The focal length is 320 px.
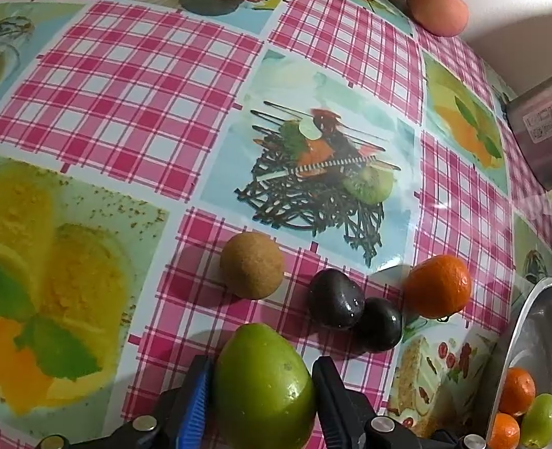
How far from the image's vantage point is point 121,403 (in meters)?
0.10

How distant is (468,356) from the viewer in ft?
0.56

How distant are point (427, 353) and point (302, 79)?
0.18 metres

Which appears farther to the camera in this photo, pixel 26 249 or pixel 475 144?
pixel 475 144

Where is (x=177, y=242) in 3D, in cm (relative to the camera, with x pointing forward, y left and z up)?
(13.1, 4.2, -0.7)

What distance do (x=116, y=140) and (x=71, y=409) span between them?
0.12 m

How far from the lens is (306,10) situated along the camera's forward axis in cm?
21.2

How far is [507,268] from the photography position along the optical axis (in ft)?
0.69

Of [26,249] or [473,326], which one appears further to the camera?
[473,326]

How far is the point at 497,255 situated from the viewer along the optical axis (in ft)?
0.68

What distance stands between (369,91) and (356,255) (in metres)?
0.12

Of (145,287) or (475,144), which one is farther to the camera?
(475,144)

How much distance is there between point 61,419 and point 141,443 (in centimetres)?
6.8

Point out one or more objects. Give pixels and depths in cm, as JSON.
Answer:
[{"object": "brown round fruit", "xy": [251, 265], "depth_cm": 11.6}, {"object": "orange", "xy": [438, 286], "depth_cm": 13.7}, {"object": "green oval fruit", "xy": [264, 391], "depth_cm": 9.0}]

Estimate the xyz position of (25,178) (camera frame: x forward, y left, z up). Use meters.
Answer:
(0.113, 0.115, 0.027)

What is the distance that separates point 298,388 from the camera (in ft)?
0.31

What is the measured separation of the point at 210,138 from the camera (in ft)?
0.49

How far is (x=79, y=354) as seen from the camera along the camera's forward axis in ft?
0.33
